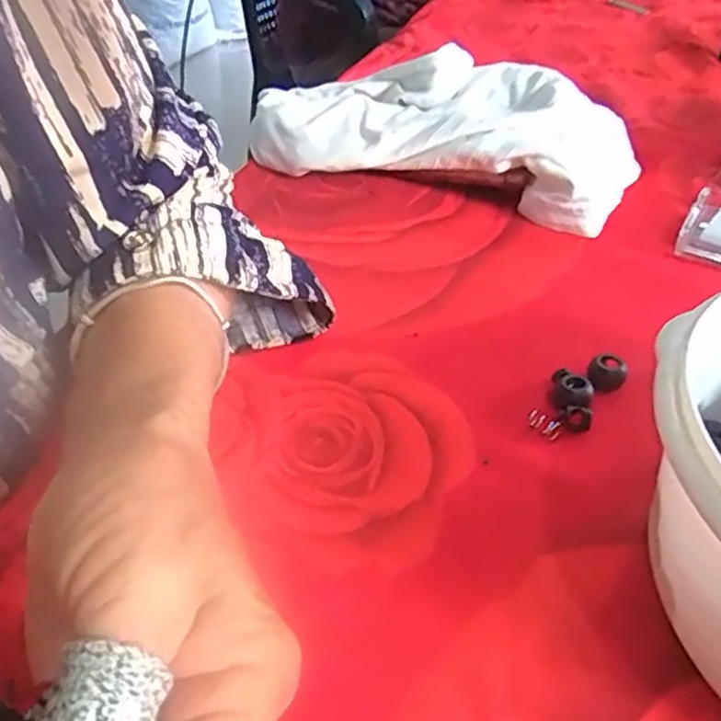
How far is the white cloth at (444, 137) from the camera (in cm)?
44.1
